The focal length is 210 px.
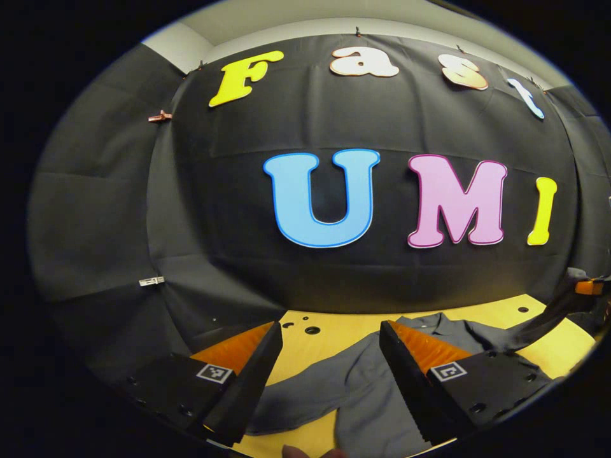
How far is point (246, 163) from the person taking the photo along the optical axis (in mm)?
595

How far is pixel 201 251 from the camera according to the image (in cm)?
69.5

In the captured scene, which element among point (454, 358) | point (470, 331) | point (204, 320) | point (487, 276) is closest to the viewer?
point (454, 358)

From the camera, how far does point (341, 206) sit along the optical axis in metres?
0.566

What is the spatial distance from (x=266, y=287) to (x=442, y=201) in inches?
26.63

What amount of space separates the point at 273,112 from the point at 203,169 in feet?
1.051

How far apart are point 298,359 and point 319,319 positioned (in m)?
0.231

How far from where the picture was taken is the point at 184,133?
62.0cm

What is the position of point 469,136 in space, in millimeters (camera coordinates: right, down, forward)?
(505, -346, 425)

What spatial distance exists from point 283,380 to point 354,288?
406 millimetres

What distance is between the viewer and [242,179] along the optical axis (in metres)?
0.608

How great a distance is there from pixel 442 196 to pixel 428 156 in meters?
0.141

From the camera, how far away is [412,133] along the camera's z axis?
1.588 ft

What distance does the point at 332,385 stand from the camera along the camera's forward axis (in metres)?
0.340

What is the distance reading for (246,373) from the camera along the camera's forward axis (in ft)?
0.241

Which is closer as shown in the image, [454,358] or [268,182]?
[454,358]

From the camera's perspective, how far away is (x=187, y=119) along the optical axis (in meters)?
0.612

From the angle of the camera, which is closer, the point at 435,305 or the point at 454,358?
the point at 454,358

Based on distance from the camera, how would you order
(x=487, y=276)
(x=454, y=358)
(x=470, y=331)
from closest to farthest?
(x=454, y=358)
(x=470, y=331)
(x=487, y=276)

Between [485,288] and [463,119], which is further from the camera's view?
[485,288]

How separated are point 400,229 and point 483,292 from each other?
47.9cm

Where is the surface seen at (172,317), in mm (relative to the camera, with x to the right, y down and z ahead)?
(-521, 368, 584)

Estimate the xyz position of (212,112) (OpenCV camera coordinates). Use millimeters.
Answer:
(-365, -491, 590)
